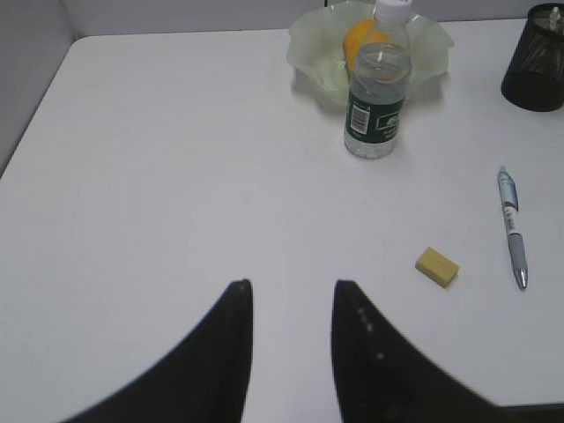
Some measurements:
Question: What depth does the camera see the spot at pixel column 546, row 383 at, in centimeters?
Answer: 33.0 centimeters

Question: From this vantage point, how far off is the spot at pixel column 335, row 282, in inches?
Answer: 15.4 inches

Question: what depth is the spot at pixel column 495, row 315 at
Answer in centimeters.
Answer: 36.7 centimeters

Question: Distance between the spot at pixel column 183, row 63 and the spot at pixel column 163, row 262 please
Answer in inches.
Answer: 13.4 inches

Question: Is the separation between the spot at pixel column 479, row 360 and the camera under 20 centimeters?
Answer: No

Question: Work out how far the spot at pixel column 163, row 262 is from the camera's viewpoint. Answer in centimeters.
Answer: 41.1 centimeters

